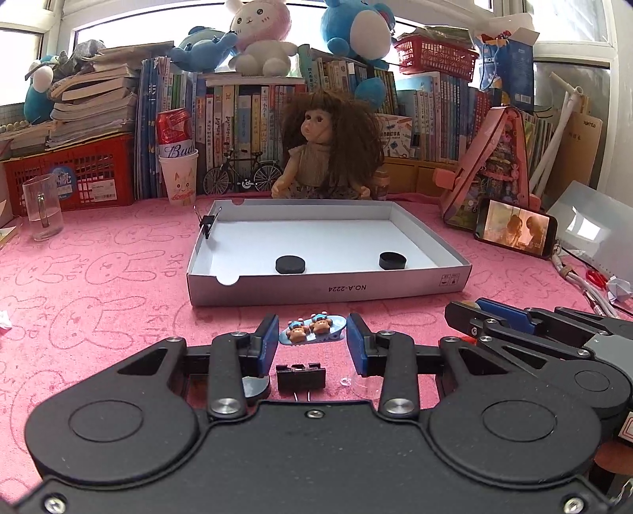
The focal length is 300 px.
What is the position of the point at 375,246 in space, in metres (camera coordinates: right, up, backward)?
(0.085, 0.005, -0.410)

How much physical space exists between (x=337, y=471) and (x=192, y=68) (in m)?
0.696

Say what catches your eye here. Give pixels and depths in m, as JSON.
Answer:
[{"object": "white box", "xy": [328, 290], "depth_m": 0.275}]

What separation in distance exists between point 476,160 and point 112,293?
572 mm

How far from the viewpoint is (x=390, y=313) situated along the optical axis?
27.6 cm

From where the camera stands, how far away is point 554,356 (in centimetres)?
10.0

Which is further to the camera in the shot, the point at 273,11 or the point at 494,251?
the point at 273,11

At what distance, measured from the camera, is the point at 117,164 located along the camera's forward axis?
479 mm

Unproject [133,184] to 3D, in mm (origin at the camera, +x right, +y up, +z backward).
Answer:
(-382, 137, -529)

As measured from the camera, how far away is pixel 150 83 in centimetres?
44.7

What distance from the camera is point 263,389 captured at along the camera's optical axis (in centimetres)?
17.5

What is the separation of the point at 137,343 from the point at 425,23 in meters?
0.991

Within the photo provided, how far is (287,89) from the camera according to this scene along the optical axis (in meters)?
0.552

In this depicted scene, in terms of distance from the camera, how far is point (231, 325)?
243mm

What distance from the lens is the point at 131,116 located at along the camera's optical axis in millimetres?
463

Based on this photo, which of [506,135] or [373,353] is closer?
[373,353]

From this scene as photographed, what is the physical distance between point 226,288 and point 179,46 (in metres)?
0.617
